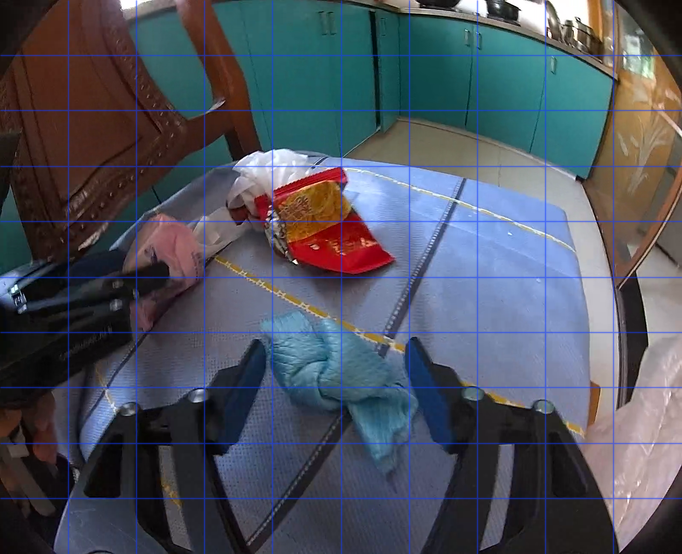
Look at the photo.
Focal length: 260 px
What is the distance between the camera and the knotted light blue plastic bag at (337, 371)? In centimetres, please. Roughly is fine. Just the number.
11
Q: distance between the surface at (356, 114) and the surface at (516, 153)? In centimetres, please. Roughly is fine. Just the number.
98
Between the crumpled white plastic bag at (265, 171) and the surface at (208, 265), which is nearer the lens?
crumpled white plastic bag at (265, 171)
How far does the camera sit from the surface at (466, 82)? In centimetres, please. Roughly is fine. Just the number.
102
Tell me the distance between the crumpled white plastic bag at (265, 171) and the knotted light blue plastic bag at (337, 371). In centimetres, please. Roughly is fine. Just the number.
15
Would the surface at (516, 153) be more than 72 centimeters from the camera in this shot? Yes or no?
Yes.
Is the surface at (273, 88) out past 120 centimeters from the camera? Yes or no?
No.
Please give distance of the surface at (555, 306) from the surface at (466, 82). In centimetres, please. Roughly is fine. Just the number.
150
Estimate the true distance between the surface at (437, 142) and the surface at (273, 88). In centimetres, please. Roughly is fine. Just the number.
98
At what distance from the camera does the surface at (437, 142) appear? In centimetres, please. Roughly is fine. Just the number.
122
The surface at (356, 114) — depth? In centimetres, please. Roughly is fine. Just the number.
100
